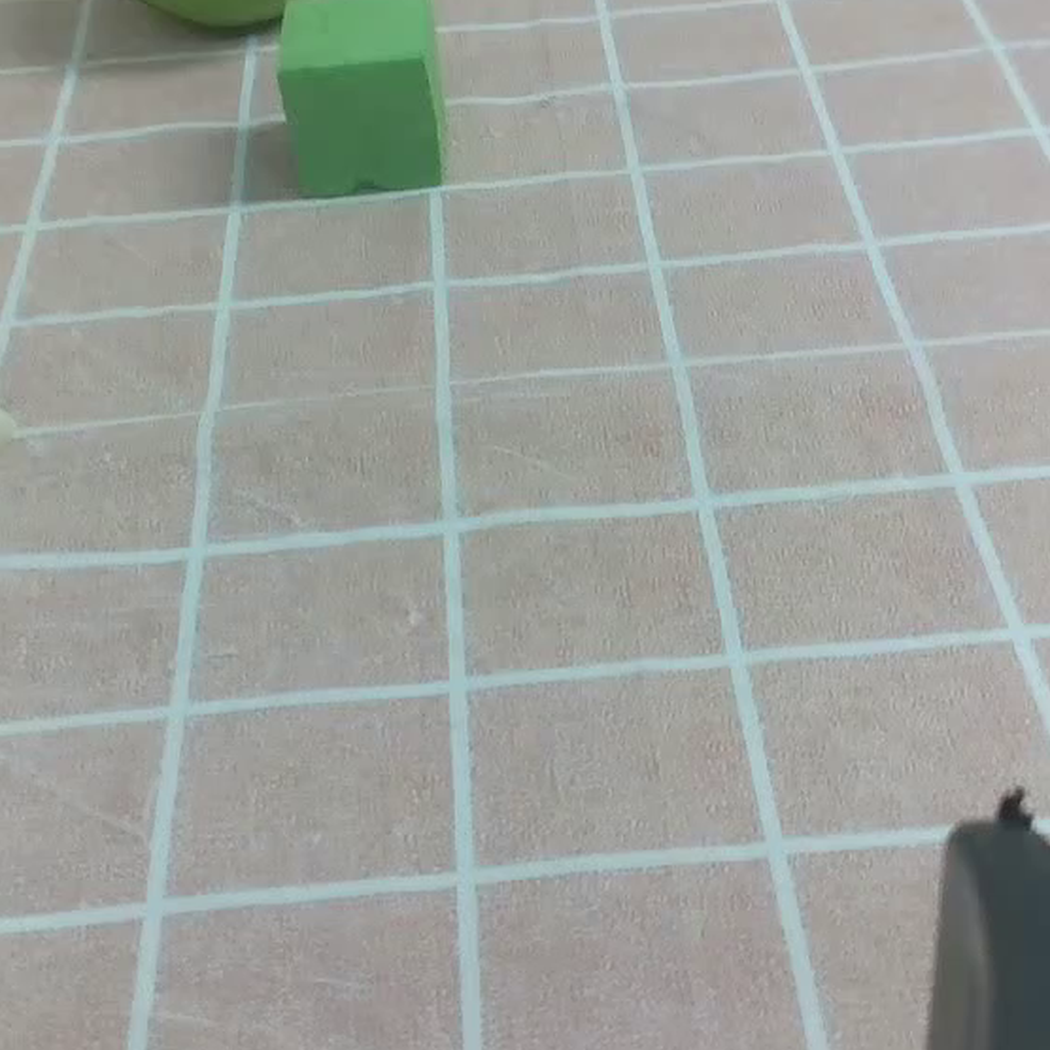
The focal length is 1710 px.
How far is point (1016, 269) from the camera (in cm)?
36.5
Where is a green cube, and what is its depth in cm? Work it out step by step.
Pixel: (357, 36)
Edges: (281, 99), (439, 85)
Span in the image = √((439 − 281)² + (99 − 85)²) = 159 px
True span ≈ 3.6 cm
Depth = focal length × true span / span in the image = 1710 × 3.6 / 159 = 38.7 cm
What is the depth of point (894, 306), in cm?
35.9
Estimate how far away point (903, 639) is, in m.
0.29
